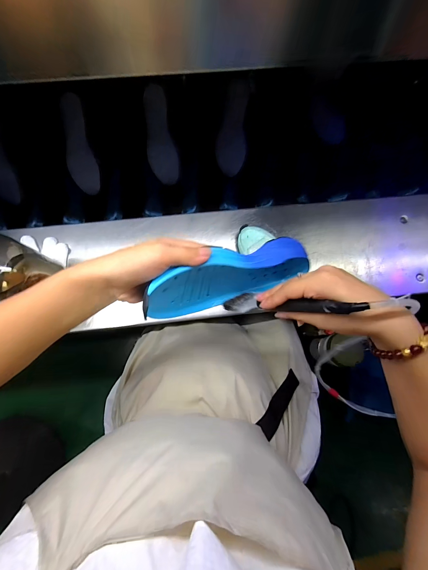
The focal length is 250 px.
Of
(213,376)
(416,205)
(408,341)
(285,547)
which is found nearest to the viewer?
(285,547)

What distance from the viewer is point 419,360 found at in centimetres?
22.0

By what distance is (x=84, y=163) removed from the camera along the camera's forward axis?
0.588m

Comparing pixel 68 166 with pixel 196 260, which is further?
pixel 68 166

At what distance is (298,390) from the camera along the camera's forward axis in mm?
483

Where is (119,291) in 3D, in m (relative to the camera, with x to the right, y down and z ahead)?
(-0.094, 0.006, 0.248)

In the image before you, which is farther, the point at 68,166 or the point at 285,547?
the point at 68,166

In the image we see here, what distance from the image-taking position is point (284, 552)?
14.5cm

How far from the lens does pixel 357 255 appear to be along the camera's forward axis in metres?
0.554

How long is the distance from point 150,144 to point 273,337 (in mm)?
536

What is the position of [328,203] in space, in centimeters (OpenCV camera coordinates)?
(26.6, -18.8, 57.5)

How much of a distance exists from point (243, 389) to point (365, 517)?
2.163ft

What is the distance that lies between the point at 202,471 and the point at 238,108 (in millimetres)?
692

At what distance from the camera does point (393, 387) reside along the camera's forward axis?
0.856 ft

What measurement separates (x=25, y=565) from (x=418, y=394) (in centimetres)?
32.6

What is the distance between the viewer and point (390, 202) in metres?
0.580

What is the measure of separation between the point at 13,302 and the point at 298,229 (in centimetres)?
51.5

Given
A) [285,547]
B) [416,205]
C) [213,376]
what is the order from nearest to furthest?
[285,547] < [213,376] < [416,205]

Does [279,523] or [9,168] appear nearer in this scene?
[279,523]

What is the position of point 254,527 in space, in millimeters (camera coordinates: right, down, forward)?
(25, 147, 151)

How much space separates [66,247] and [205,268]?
1.288 feet

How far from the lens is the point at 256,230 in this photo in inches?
20.93

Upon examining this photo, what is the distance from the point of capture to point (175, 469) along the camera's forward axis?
7.08 inches
